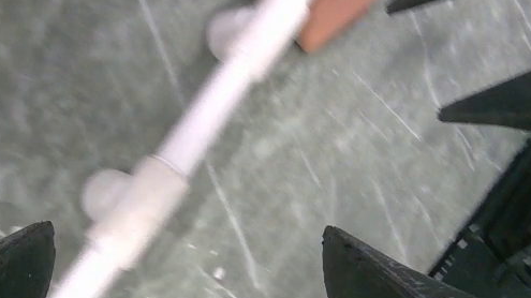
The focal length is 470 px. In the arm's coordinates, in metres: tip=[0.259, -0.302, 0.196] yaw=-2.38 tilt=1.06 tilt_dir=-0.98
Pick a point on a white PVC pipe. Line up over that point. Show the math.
White PVC pipe: at (122, 233)
Going straight down, the gripper lands at: (135, 239)
Error right in the picture ≈ -0.007 m
Error up in the picture ≈ 0.004 m
Picture right, in the arm's axes = (cos(yaw), sin(yaw)) = (cos(-2.38), sin(-2.38)) = (-0.724, -0.690)
Picture up, in the arm's axes = (-sin(yaw), cos(yaw)) = (0.690, -0.724)
Move = error right × picture right + error up × picture up = -0.007 × (-0.724, -0.690) + 0.004 × (0.690, -0.724) = (0.008, 0.002) m
New position = tip + move = (0.259, -0.302) + (0.008, 0.002) = (0.267, -0.300) m
Length of the move = √(0.008² + 0.002²) = 0.008 m
Lined up already (within 0.02 m)? 0.008 < 0.02, so yes
